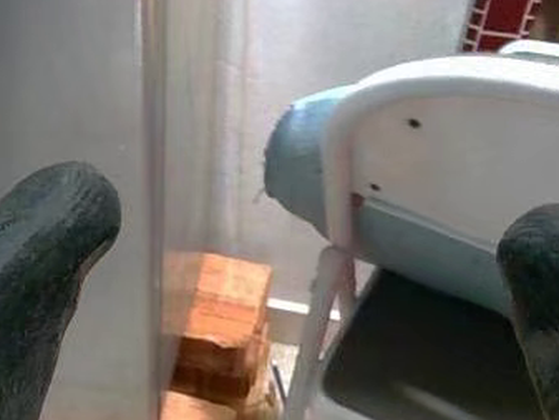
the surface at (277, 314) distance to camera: 114 cm.
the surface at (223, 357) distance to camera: 93 cm.
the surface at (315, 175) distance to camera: 54 cm.
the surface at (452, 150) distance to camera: 41 cm.
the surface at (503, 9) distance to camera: 82 cm.
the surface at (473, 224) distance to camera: 46 cm.
